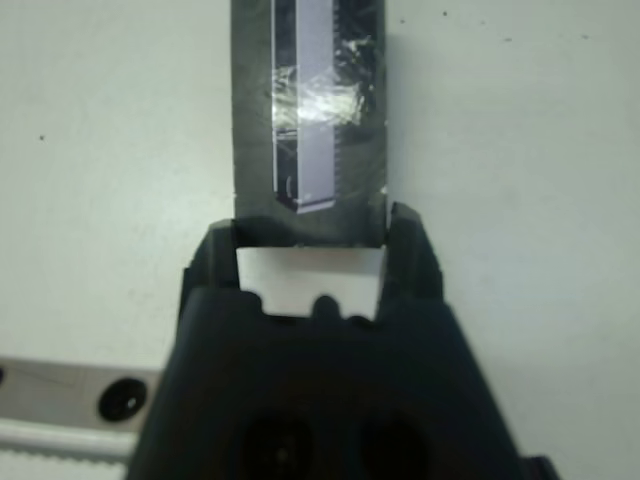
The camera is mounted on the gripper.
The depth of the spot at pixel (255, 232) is 11.2 centimeters.
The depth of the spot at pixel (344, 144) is 10.8 centimeters.
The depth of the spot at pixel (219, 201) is 16.7 centimeters.
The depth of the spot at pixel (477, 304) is 15.0 centimeters.
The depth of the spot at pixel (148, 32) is 18.7 centimeters.
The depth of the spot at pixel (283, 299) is 16.5 centimeters.
